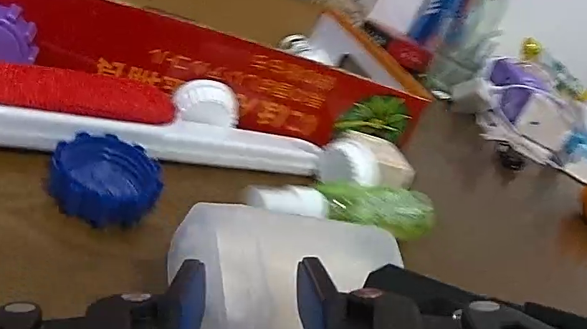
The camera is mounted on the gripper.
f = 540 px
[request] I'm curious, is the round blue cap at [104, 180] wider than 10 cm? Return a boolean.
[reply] False
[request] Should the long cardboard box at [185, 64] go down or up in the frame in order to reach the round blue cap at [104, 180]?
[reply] Down.
